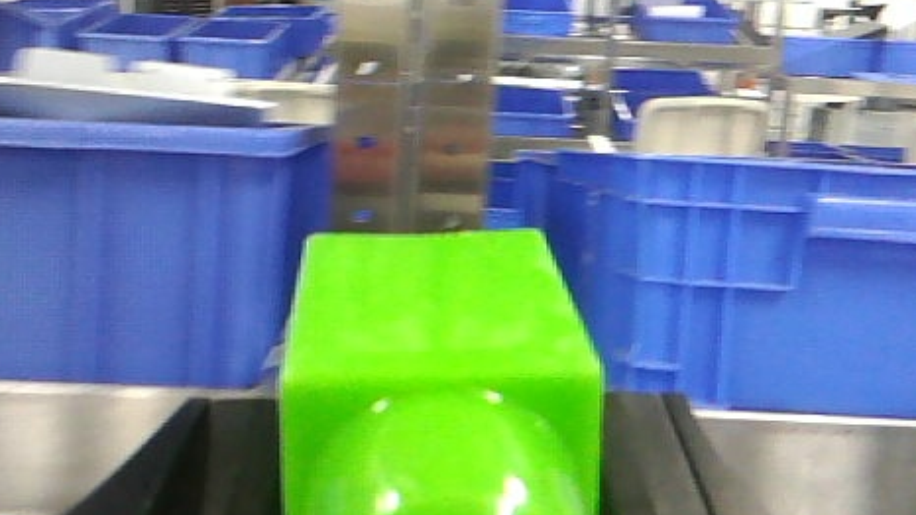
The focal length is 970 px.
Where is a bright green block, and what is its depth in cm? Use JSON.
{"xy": [443, 374], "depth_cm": 8.8}
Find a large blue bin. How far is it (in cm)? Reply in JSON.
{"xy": [791, 286], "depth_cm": 56.9}
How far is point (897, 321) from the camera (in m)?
0.579
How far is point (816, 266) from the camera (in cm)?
57.2
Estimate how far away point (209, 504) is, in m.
0.094
